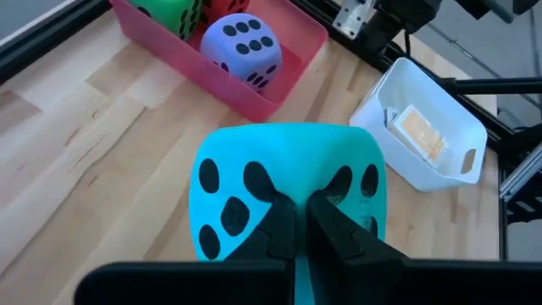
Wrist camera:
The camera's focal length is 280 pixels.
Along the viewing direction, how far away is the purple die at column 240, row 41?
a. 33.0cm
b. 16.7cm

a.

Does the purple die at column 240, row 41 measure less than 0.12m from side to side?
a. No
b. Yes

b.

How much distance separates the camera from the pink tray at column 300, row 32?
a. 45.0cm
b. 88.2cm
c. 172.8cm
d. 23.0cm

a.

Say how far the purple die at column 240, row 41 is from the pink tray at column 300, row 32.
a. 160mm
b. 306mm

a.

